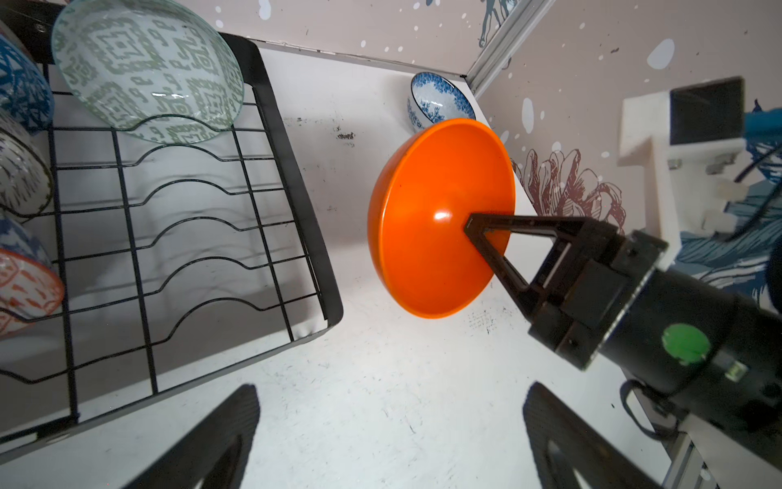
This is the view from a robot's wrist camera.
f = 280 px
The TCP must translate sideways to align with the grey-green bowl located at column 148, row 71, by 22.2cm left.
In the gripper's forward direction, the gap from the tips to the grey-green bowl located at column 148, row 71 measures 22.9cm.
